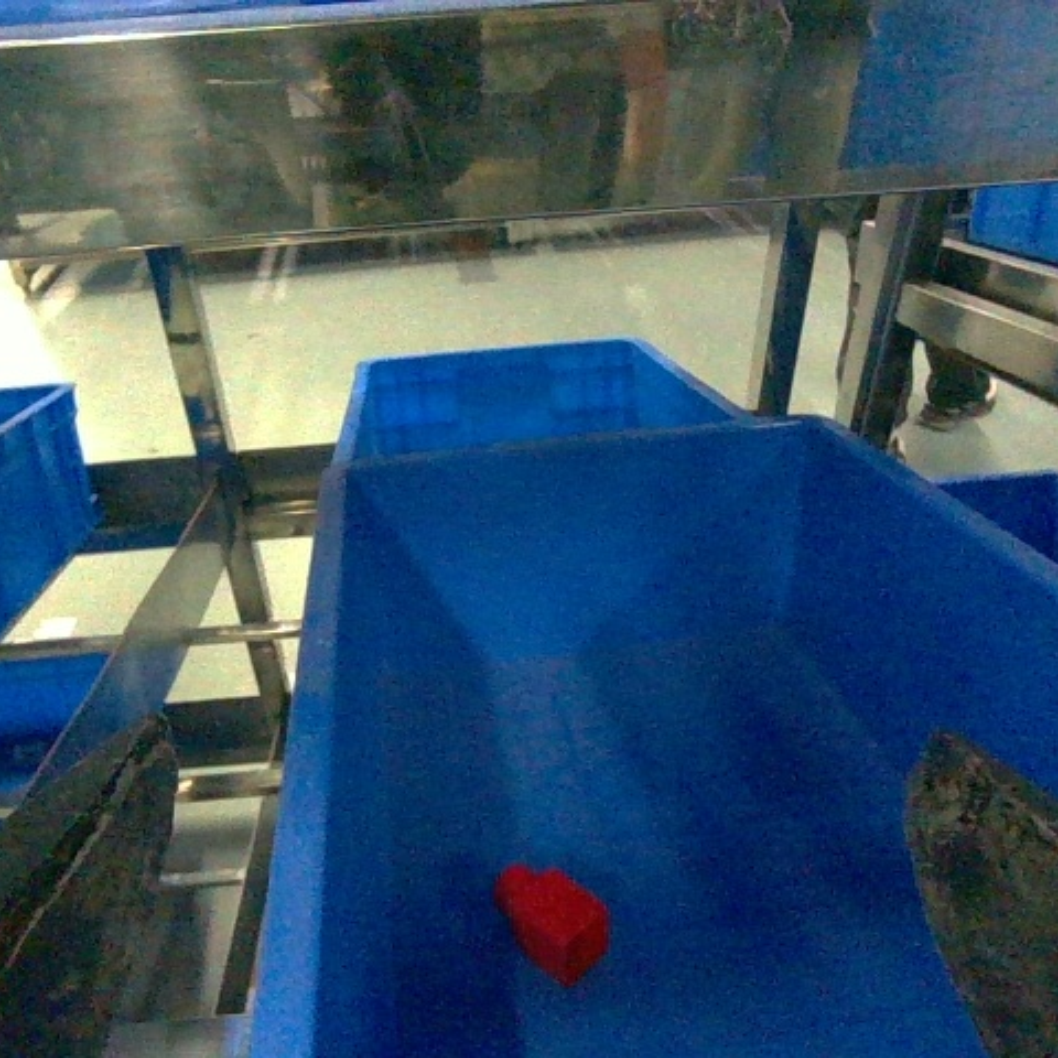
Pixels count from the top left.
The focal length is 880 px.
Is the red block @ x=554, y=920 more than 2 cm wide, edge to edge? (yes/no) yes
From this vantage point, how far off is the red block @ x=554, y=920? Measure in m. 0.412 m
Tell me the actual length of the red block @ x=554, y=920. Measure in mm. 61 mm
